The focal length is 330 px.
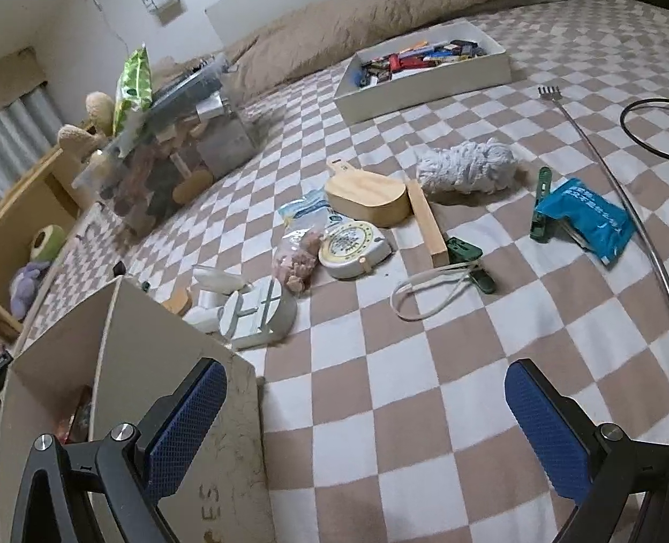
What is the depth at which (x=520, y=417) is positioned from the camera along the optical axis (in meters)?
0.089

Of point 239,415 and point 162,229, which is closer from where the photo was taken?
point 239,415

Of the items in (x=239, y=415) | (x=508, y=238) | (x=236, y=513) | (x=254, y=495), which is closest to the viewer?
(x=236, y=513)

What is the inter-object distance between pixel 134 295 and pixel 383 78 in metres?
0.572

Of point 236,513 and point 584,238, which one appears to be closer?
point 236,513

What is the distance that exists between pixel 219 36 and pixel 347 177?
3.889ft

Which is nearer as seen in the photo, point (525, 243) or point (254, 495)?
point (254, 495)

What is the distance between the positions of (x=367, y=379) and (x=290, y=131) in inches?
20.35

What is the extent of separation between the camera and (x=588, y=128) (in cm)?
23.7

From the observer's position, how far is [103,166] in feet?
1.626

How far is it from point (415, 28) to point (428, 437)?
100.9cm

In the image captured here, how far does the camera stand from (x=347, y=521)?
13.5 centimetres

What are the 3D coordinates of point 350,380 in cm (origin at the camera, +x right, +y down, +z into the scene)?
(0.9, 6.7, 19.5)

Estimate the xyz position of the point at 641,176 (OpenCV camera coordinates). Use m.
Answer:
(0.247, -0.078, 0.173)

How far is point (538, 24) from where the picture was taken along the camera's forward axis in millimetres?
491

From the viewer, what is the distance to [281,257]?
28.0 cm

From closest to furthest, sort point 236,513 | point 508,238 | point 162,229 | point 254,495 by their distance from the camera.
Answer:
1. point 236,513
2. point 254,495
3. point 508,238
4. point 162,229

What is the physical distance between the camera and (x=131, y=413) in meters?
0.112

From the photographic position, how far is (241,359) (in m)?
0.213

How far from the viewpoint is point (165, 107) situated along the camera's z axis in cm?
47.2

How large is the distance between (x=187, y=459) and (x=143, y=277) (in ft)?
1.566

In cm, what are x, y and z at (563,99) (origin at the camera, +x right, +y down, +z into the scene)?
(27.0, -20.8, 28.6)

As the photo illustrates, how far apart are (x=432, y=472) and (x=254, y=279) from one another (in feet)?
0.778
